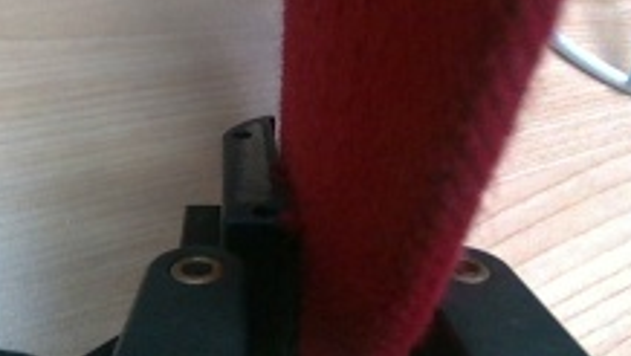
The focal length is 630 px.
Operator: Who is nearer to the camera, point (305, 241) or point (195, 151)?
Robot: point (305, 241)
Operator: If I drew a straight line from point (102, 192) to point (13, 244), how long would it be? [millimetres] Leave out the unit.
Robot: 26
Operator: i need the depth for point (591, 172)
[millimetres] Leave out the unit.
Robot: 221
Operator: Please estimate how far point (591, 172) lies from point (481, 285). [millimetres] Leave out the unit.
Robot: 159
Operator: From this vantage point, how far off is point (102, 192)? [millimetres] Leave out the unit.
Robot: 158
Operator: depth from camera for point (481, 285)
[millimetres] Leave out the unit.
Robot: 79
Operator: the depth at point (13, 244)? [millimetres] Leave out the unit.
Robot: 143
